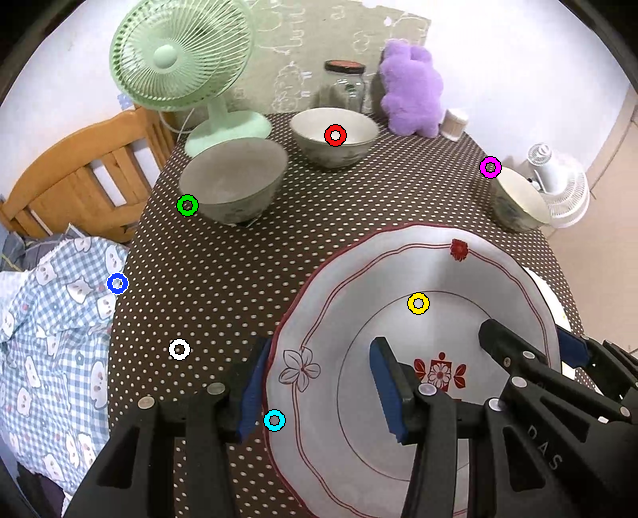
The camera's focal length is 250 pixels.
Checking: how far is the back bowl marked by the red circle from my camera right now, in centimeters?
33.8 cm
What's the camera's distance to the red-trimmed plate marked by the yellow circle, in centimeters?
12.9 cm
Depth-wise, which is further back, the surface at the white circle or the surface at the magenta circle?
The surface at the magenta circle
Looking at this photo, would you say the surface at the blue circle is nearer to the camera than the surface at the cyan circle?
No
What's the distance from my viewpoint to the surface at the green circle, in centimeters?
29.9 cm
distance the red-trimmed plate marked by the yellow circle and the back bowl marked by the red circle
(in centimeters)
31.7 cm
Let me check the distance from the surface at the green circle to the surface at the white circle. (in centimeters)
20.3 cm
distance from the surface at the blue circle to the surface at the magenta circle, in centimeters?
97.2 cm
